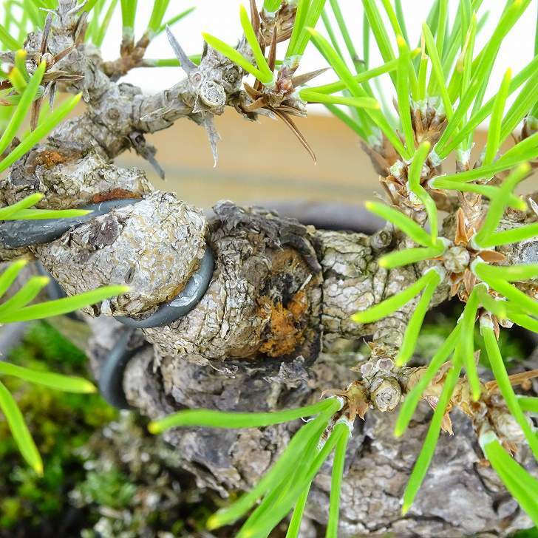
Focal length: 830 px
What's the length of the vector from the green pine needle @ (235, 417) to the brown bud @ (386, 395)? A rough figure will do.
1 in
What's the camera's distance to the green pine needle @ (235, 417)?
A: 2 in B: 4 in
B: 4 in
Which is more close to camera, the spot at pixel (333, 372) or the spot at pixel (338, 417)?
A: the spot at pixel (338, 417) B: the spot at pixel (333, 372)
A: the spot at pixel (338, 417)
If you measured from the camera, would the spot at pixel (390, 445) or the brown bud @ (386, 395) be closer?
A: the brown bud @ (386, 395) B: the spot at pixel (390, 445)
A: the brown bud @ (386, 395)
